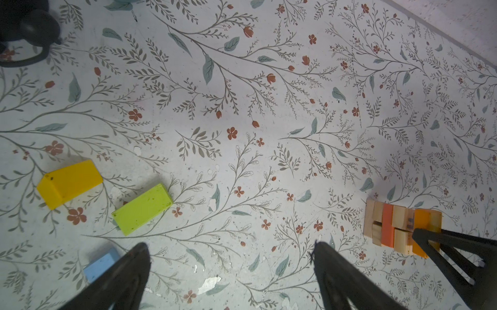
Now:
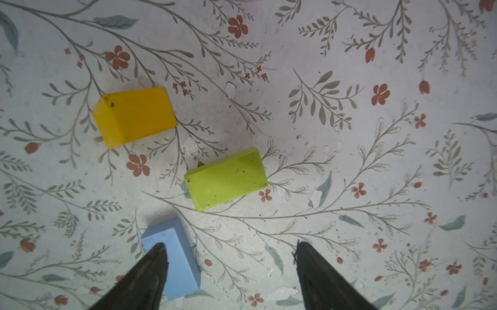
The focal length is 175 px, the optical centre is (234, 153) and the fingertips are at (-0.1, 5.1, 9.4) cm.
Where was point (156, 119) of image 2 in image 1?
[87, 180]
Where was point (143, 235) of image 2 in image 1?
[85, 267]
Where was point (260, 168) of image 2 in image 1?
[164, 194]
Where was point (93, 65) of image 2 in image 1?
[36, 156]
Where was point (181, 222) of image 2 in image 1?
[117, 250]
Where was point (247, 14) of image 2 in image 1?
[139, 107]
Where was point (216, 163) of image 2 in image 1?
[134, 198]
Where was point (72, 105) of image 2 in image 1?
[20, 186]
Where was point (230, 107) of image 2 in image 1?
[139, 160]
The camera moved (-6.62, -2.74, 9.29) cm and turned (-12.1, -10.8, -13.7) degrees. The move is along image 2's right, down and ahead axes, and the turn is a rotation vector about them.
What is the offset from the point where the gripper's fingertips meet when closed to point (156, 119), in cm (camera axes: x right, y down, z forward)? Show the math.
Match in image 1: (87, 180)
Lens distortion: small
With the camera's turn undone = (87, 180) rotated by (12.1, 10.8, 13.7) degrees = (137, 114)
Shift in x = 137 − 156 = -19 px
Pixels from centre = 137 − 234 = -97 px
Depth = (focal length × move right − pixels from centre × move ahead) ÷ shift = (175 × (-6.62) − (-97) × 9.29) ÷ (-19) = (-1158.5 − (-901.13)) ÷ (-19) = -257.37 ÷ (-19) = 13.5 cm
Right of the camera ≈ -6.0 cm
Down from the camera ≈ -2.5 cm
Offset = (right, down, depth) − fingertips = (-6.0, -2.5, 13.5) − (-0.1, 5.1, 9.4) = (-5.9, -7.6, 4.1) cm
Would closing now pinch that exact spot? no
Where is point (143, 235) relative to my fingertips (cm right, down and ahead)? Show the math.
Match in image 1: (85, 267)
Lens distortion: small
With the camera's turn undone = (85, 267) rotated by (12.1, 10.8, 13.7) degrees = (130, 184)
Shift in y = 184 − 235 = -51 px
Pixels from centre = 184 − 153 = 31 px
Depth = (focal length × move down − pixels from centre × move ahead) ÷ shift = (175 × (-2.74) − 31 × 9.29) ÷ (-51) = (-479.5 − 287.99) ÷ (-51) = -767.49 ÷ (-51) = 15.0 cm
Right of the camera ≈ -7.7 cm
Down from the camera ≈ 6.7 cm
Offset = (right, down, depth) − fingertips = (-7.7, 6.7, 15.0) − (-0.1, 5.1, 9.4) = (-7.6, 1.6, 5.6) cm
Would closing now pinch that exact spot? no
